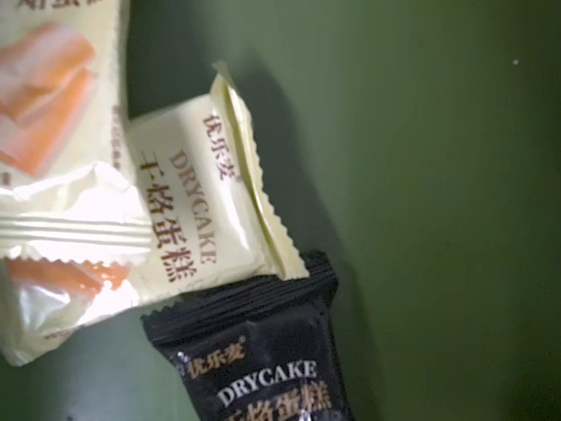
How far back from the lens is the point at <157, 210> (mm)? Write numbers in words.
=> one hundred seventeen millimetres
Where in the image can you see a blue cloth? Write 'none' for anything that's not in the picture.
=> none
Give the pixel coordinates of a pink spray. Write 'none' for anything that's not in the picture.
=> none
